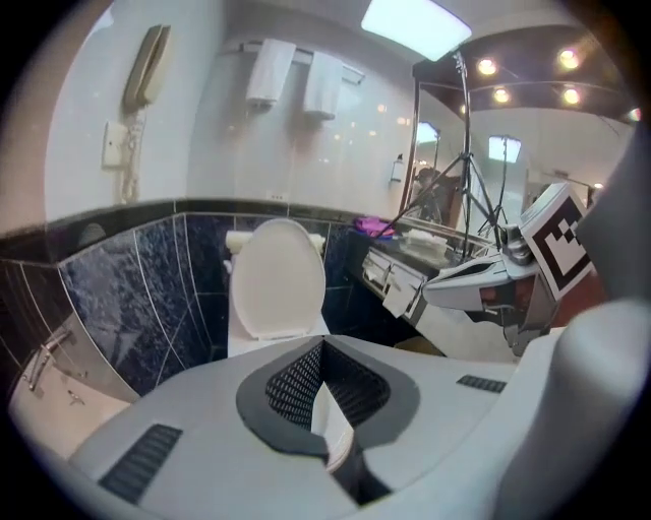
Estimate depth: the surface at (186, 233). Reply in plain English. From where the picture was taken, the surface at (186, 233) is about 54.9 cm away.
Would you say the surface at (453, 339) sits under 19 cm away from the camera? No
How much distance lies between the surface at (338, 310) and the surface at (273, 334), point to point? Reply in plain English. distance from the surface at (338, 310) to the surface at (273, 334) is roughly 58.2 cm
